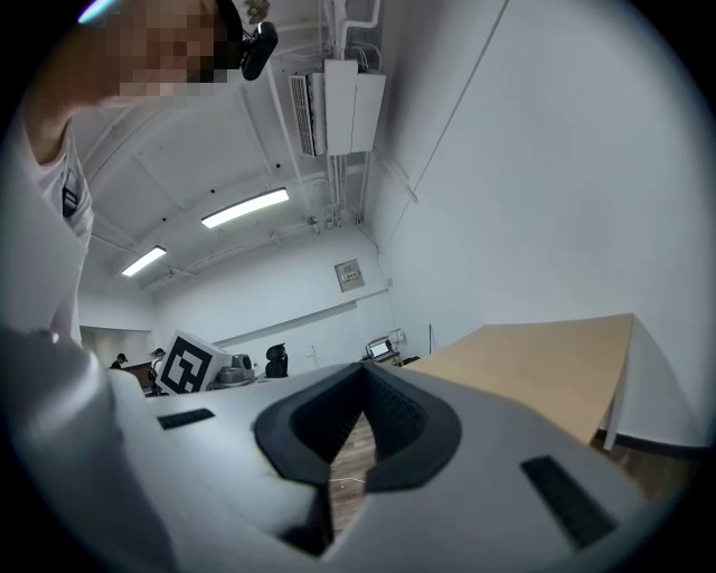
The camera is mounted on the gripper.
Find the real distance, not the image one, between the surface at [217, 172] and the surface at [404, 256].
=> 2.75 meters.
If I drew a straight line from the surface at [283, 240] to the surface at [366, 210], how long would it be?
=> 1.71 meters.
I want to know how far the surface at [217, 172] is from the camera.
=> 1.58 meters.
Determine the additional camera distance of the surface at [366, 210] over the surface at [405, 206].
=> 1.24 meters.
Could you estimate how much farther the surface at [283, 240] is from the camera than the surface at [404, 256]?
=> 0.97 meters.
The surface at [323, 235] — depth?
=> 3.20 meters.
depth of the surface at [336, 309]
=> 3.07 meters.
